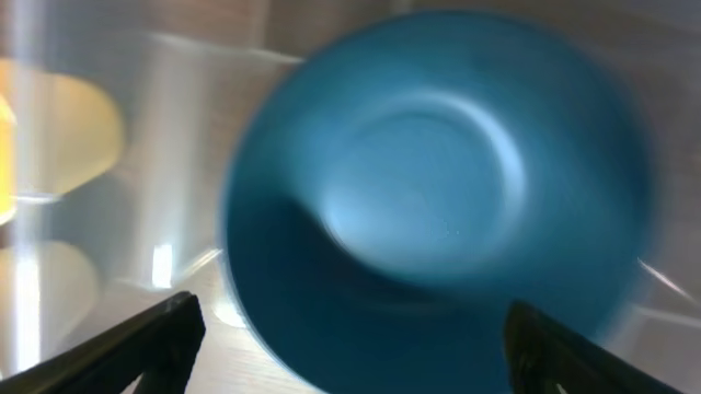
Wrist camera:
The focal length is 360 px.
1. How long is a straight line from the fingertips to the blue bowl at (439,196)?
Roughly 4.7 inches.
